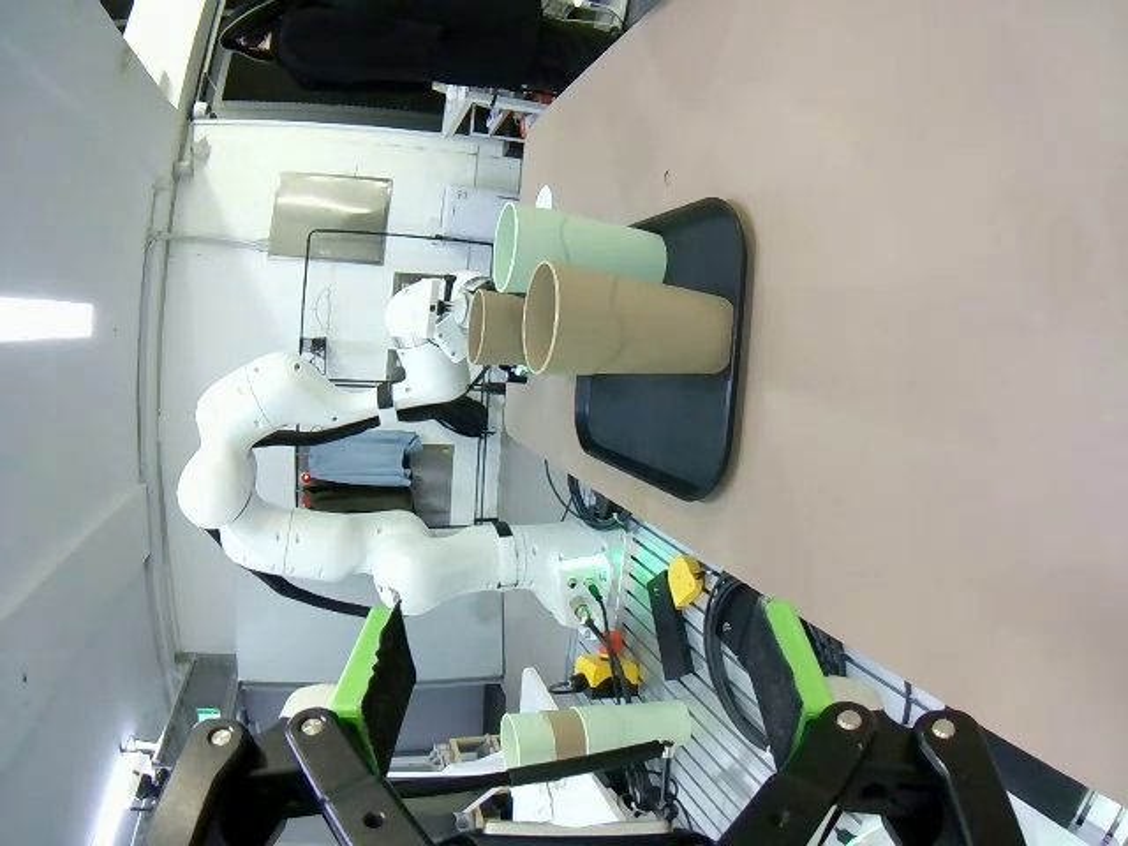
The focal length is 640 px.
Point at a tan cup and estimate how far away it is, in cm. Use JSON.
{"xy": [593, 321], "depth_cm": 44.0}
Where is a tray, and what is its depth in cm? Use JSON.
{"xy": [656, 427], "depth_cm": 62.5}
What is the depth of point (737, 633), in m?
0.702
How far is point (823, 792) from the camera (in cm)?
8.1
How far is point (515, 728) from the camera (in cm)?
74.1
